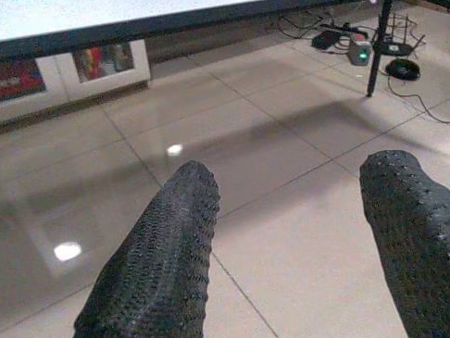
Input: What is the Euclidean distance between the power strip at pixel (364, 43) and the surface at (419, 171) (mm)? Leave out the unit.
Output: 1892
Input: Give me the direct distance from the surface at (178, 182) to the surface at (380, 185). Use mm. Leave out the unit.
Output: 50
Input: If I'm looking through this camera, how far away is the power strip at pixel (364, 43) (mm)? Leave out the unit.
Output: 1760
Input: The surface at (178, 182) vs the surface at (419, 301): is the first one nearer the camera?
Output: no
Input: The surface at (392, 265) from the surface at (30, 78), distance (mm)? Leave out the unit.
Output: 1507
